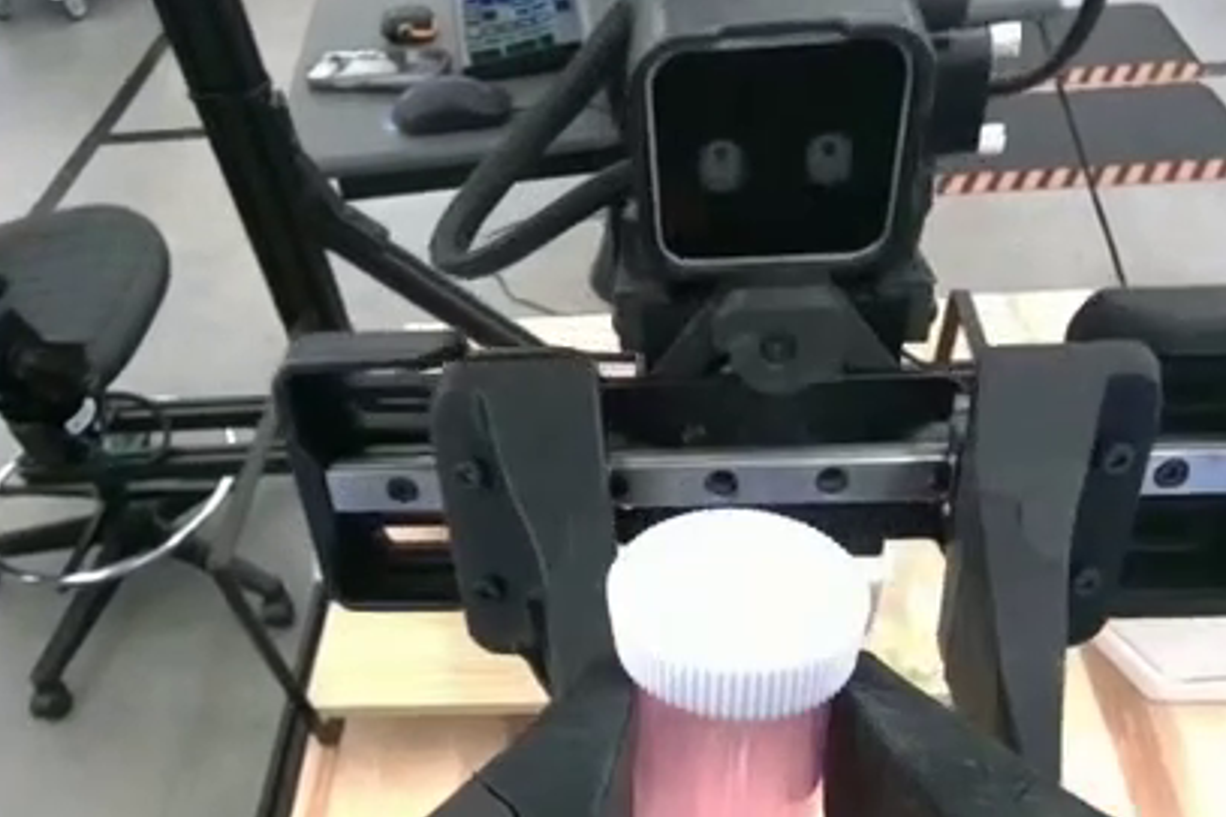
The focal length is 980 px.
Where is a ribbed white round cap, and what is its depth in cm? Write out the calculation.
Position in the image: (736, 589)
Opposite edges: (609, 615), (869, 615)
Apparent size = 869 - 609 = 260 px
True size ≈ 2.4 cm
Depth = focal length × true size / apparent size = 980 × 2.4 / 260 = 9.0 cm
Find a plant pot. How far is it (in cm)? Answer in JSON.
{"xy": [1185, 658], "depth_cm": 56.3}
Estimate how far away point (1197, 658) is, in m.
0.56
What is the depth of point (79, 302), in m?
1.38
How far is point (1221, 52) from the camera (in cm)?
282.9
